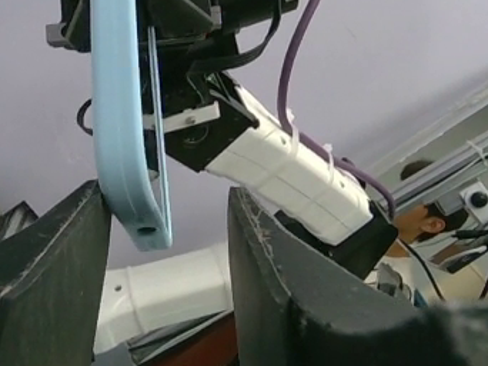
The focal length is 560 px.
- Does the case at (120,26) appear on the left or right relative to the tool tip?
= left
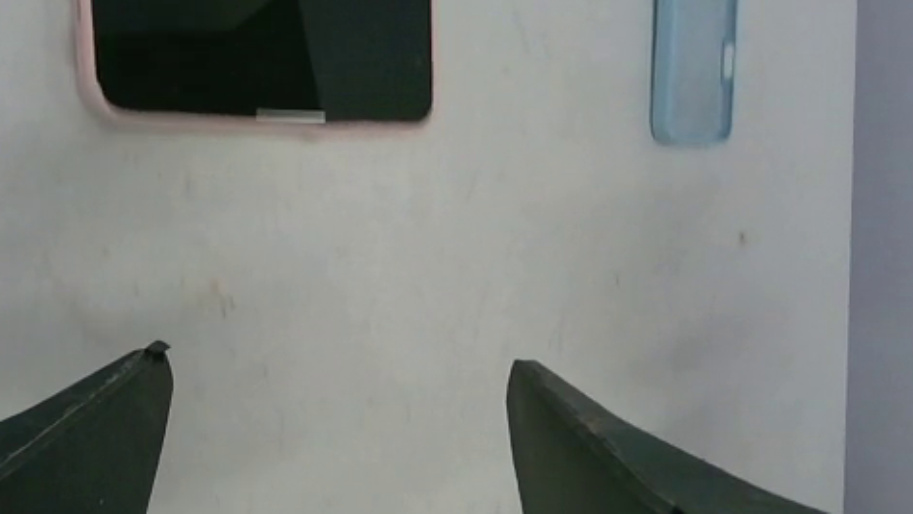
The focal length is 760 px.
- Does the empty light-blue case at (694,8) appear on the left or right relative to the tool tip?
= right
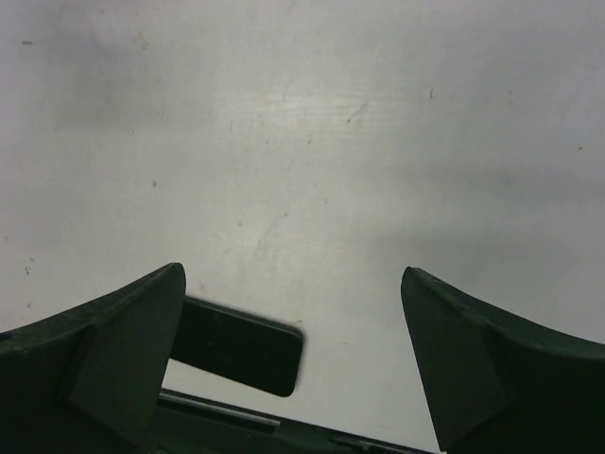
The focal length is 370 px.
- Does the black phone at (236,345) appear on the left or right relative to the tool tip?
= left
